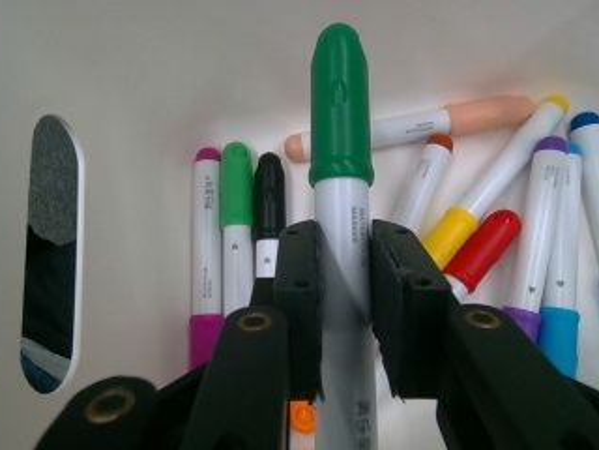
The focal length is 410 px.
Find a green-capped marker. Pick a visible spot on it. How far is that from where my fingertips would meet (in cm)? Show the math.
Where the fingertips would meet: pixel (340, 248), depth ≈ 11.2 cm
Green-capped marker: pixel (339, 113), depth ≈ 10.4 cm
Ahead = object depth - fingertip depth = 10.4 - 11.2 = -0.8 cm
Right of the fingertips ≈ -0.1 cm
Down from the fingertips ≈ -3.5 cm
Straight-line distance = sqrt(ahead^2 + right^2 + down^2) = sqrt((-0.8)^2 + (-0.1)^2 + (-3.5)^2) = 3.6 cm
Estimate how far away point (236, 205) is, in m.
0.203
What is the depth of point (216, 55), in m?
0.179
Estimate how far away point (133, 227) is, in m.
0.172
